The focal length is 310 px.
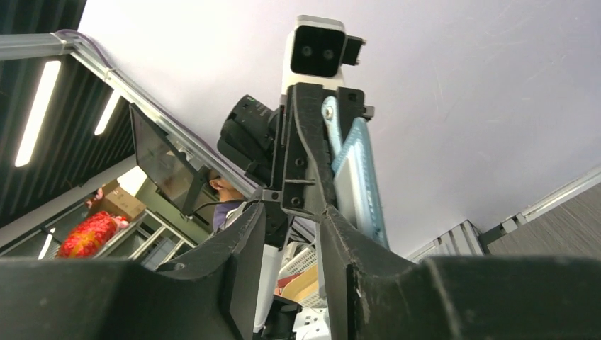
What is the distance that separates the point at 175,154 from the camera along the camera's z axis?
0.579 meters

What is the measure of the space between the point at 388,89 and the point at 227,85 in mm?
331

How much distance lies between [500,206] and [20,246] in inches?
170.60

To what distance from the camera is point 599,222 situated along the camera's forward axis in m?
0.443

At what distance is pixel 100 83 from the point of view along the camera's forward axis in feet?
9.520

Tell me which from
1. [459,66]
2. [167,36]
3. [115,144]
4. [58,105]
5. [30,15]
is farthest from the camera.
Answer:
[115,144]

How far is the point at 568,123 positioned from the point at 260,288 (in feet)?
1.977

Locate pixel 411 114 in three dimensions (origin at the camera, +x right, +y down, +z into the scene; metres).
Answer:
(0.224, -0.116, 0.597)

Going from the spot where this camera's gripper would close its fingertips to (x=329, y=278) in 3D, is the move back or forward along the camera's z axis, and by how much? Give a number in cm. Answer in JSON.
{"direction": "back", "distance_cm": 4.1}

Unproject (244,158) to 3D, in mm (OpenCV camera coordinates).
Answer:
(-57, -17, 335)

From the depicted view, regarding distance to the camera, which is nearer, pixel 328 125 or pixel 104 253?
pixel 328 125

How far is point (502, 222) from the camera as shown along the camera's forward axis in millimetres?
629

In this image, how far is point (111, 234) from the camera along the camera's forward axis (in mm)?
3467

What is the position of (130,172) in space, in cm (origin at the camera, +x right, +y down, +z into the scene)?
(-222.7, -1.8, 408.9)

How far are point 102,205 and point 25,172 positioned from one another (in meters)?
0.915

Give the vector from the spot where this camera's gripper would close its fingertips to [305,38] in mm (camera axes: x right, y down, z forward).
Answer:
(10, -125, 92)

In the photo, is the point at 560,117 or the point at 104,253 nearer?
the point at 560,117

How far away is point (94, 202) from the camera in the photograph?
361.9 cm

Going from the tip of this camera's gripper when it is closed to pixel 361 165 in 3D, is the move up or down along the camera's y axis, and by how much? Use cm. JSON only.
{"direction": "up", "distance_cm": 2.2}

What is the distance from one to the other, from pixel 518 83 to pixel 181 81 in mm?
657

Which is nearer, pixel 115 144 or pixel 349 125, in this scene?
pixel 349 125

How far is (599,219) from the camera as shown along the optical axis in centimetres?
44.6

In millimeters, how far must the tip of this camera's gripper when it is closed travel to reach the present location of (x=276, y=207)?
183

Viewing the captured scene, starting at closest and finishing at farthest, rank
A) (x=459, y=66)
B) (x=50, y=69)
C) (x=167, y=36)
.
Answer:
(x=459, y=66)
(x=167, y=36)
(x=50, y=69)

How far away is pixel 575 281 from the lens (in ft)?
0.108

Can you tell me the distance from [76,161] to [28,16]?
2079 millimetres

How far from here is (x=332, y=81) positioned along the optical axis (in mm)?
260
